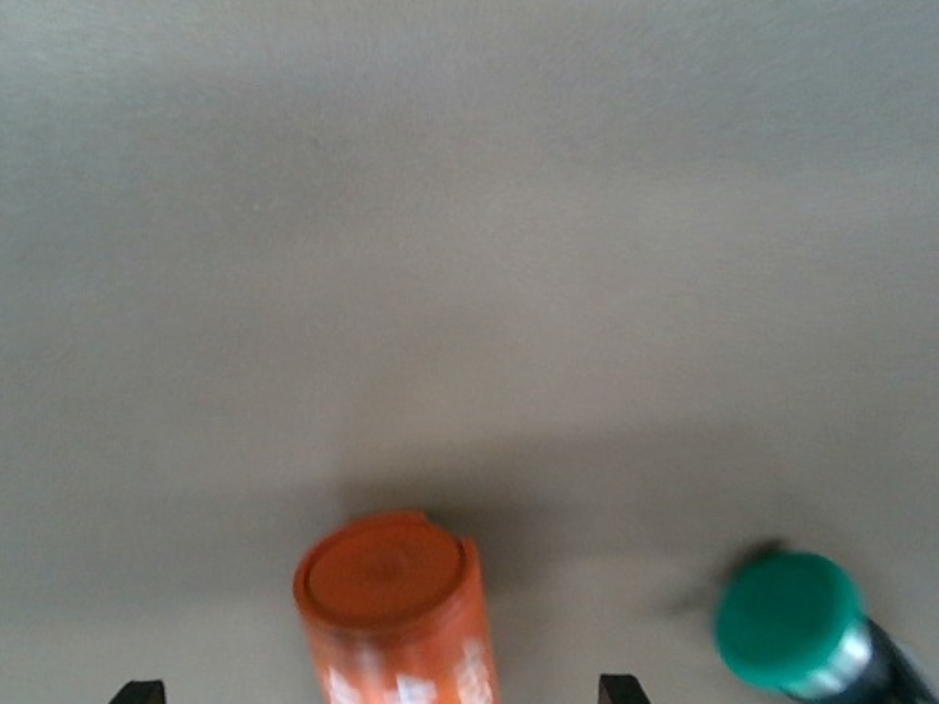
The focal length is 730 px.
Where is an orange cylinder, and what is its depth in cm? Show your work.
Position in the image: (405, 684)
Edges: (324, 696), (493, 663)
Apparent span = √((493 - 324)² + (696 - 663)²) = 172 px
Physical span ≈ 4.2 cm
Distance from the camera = focal length × physical span / apparent span = 730 × 4.2 / 172 = 17.8 cm
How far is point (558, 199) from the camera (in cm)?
15.5
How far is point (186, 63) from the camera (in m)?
0.143
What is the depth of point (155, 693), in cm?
14.6
